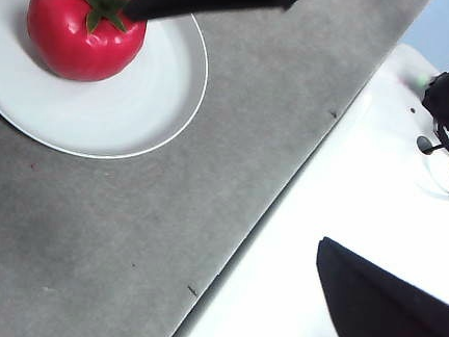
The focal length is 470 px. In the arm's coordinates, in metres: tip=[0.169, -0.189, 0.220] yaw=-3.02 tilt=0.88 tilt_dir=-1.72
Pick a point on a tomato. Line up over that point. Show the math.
Tomato: at (83, 36)
Going straight down, the gripper lands at: (60, 328)
Error right in the image ≈ -0.008 m, after correcting for the viewing angle (in raw pixels, the point is right of the landing spot)
Error up in the image ≈ 0.170 m
Image right, in the arm's axes = (cos(yaw), sin(yaw)) = (cos(-3.02), sin(-3.02)) = (-0.993, -0.121)
Image up, in the arm's axes = (-sin(yaw), cos(yaw)) = (0.121, -0.993)
Move = error right × image right + error up × image up = -0.008 × (-0.993, -0.121) + 0.170 × (0.121, -0.993) = (0.029, -0.168) m
Target = tip + move = (0.169, -0.189) + (0.029, -0.168) = (0.198, -0.357) m
Distance to move = √(0.029² + (-0.168)²) = 0.170 m
Lined up before the move (within 0.02 m)? 0.170 ≥ 0.02, so no
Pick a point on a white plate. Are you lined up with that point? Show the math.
White plate: at (125, 114)
Going straight down, the gripper lands at: (60, 328)
Error right in the image ≈ 0.035 m
Error up in the image ≈ 0.151 m
Image right, in the arm's axes = (cos(yaw), sin(yaw)) = (cos(-3.02), sin(-3.02)) = (-0.993, -0.121)
Image up, in the arm's axes = (-sin(yaw), cos(yaw)) = (0.121, -0.993)
Move = error right × image right + error up × image up = 0.035 × (-0.993, -0.121) + 0.151 × (0.121, -0.993) = (-0.016, -0.154) m
Target = tip + move = (0.169, -0.189) + (-0.016, -0.154) = (0.153, -0.343) m
Distance to move = √((-0.016)² + (-0.154)²) = 0.155 m
Lined up (within 0.02 m)? 0.155 ≥ 0.02, so no
